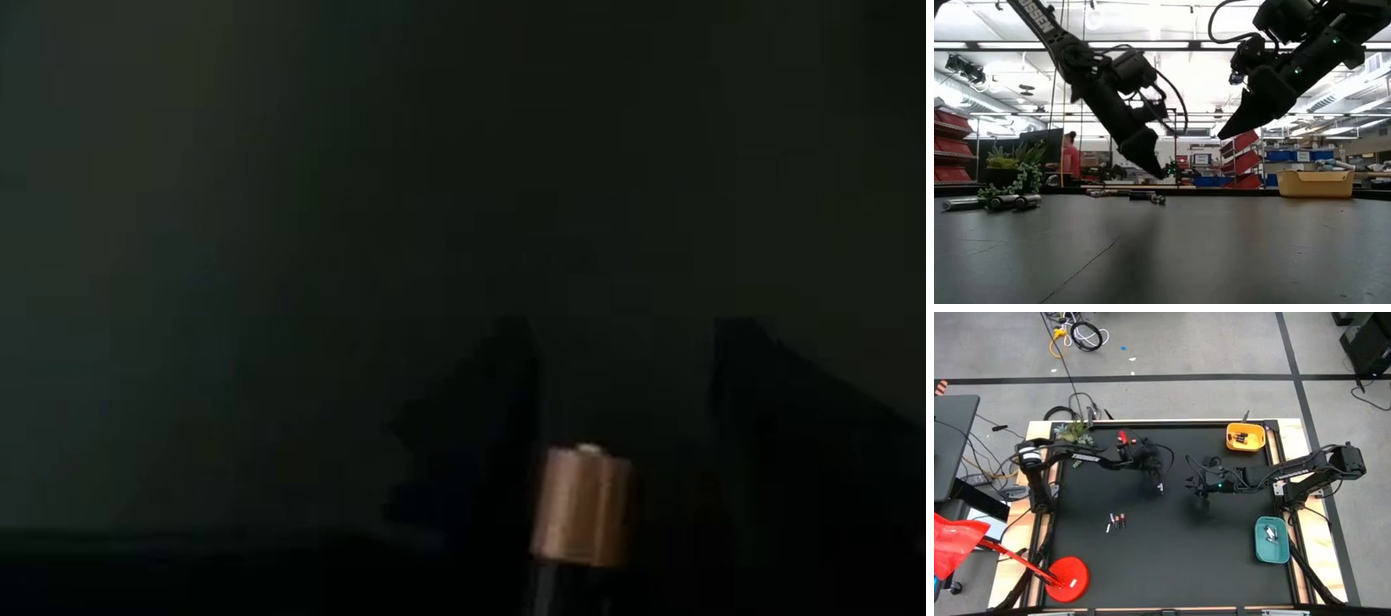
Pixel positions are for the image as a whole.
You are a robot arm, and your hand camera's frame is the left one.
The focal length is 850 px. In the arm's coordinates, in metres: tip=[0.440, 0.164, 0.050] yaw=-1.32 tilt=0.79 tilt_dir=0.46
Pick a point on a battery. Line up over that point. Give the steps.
Battery: pixel (580, 510)
Spot straight below the gripper: (640, 409)
Gap right in the image ≈ -0.010 m
Gap up in the image ≈ -0.017 m
Image right, in the arm's axes = (cos(yaw), sin(yaw)) = (cos(-1.32), sin(-1.32)) = (0.248, -0.969)
Image up, in the arm's axes = (-sin(yaw), cos(yaw)) = (0.969, 0.248)
Move = gap right * image right + gap up * image up = -0.010 * (0.248, -0.969) + (-0.017) * (0.969, 0.248) = (-0.019, 0.005) m
Target = tip + move = (0.440, 0.164) + (-0.019, 0.005) = (0.421, 0.169) m
Distance to move = sqrt((-0.019)^2 + 0.005^2) = 0.01965 m
Lined up already (within 0.02 m)? 0.01965 < 0.02, so yes
